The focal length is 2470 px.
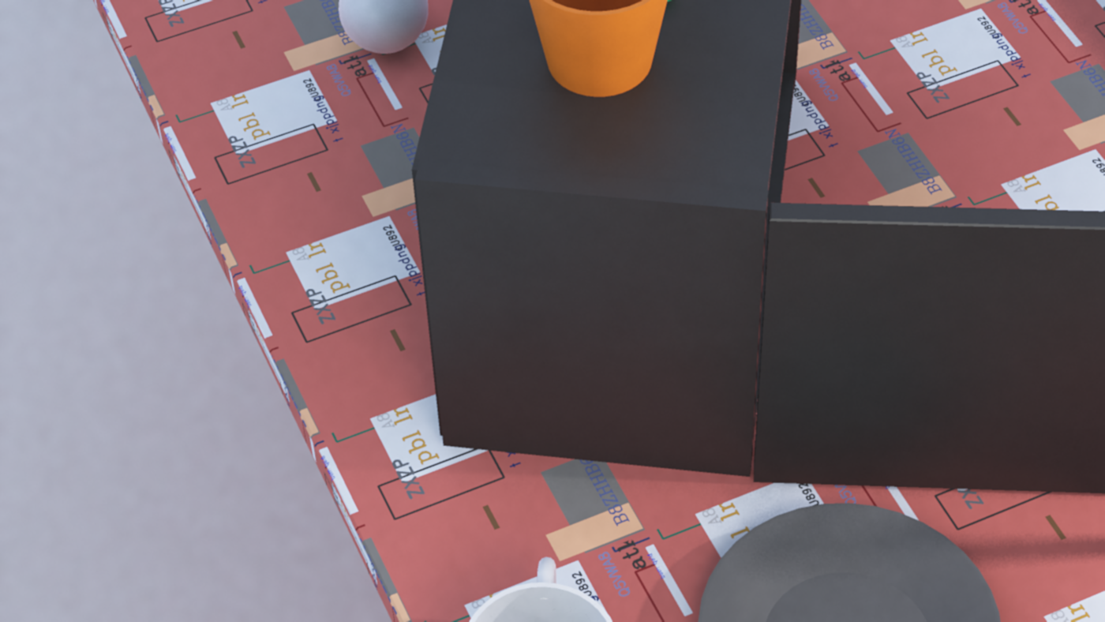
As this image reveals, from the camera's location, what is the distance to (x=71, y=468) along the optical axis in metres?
2.489

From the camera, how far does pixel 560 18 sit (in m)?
1.401

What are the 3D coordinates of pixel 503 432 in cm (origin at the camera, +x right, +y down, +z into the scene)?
(-3.2, 7.9, 160.2)

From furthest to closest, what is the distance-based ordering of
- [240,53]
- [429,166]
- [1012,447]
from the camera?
[240,53] > [1012,447] > [429,166]

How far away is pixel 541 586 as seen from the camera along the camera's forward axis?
4.758 ft

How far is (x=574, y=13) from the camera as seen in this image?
1391 mm

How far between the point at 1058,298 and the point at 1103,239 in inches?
2.21

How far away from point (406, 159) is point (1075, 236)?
1.859 feet

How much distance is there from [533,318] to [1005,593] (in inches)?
13.49

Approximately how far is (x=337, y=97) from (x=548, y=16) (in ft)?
1.467

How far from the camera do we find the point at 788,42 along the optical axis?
178.4 cm

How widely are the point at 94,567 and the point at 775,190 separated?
96.9 cm

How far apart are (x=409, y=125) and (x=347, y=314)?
18.2cm

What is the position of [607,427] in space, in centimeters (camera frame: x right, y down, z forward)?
(3.5, 7.5, 158.1)

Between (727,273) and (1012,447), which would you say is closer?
(727,273)

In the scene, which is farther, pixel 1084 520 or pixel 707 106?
pixel 1084 520

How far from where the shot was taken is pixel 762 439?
1.557 metres

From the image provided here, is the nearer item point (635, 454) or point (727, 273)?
point (727, 273)

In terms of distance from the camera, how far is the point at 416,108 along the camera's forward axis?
1818 millimetres

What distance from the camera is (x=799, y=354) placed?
1.488 meters

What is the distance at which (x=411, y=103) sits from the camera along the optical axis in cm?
182.1

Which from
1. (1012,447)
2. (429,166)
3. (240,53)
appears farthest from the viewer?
(240,53)

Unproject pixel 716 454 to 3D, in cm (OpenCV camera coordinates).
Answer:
(10.5, 9.2, 158.6)
